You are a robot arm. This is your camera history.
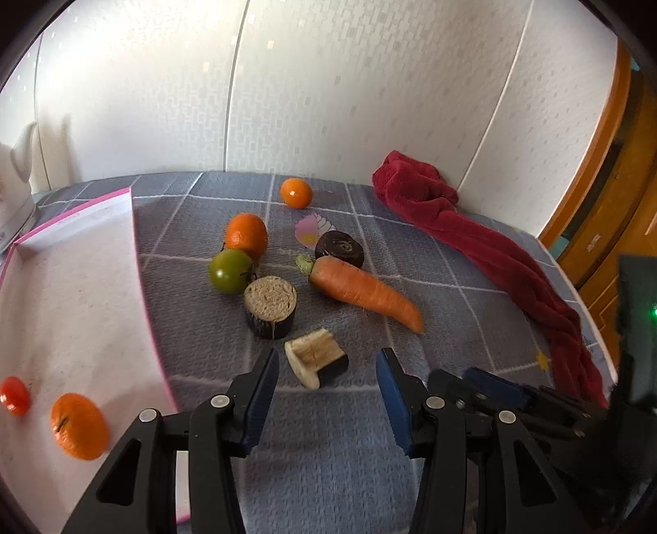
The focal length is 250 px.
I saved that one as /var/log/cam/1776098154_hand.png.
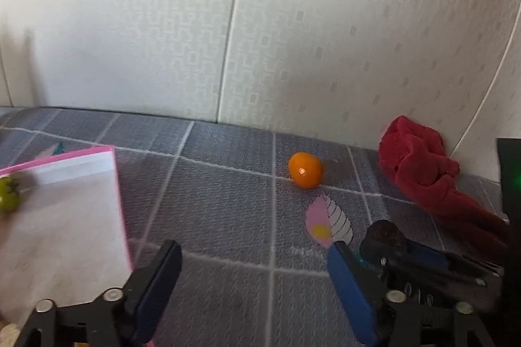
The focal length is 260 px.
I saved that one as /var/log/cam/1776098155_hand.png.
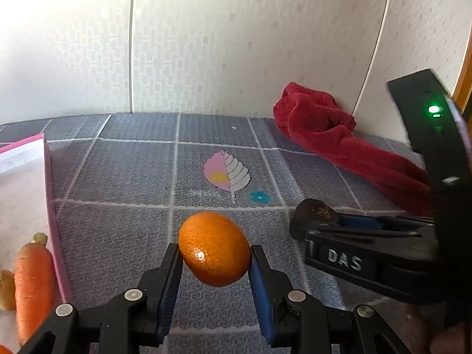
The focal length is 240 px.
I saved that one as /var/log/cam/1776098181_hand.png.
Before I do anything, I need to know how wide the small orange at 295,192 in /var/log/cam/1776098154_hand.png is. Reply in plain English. A gripper closing on the small orange at 295,192 in /var/log/cam/1776098154_hand.png needs an opening of about 1.5 inches.
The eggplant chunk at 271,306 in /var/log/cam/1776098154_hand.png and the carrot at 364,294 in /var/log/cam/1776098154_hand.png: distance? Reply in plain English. The segment joining the eggplant chunk at 271,306 in /var/log/cam/1776098154_hand.png and the carrot at 364,294 in /var/log/cam/1776098154_hand.png has a length of 2.8 inches.
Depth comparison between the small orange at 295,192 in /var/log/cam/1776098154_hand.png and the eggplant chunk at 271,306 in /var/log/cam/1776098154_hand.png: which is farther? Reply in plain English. Between the eggplant chunk at 271,306 in /var/log/cam/1776098154_hand.png and the small orange at 295,192 in /var/log/cam/1776098154_hand.png, the one that lies farther from the camera is the small orange.
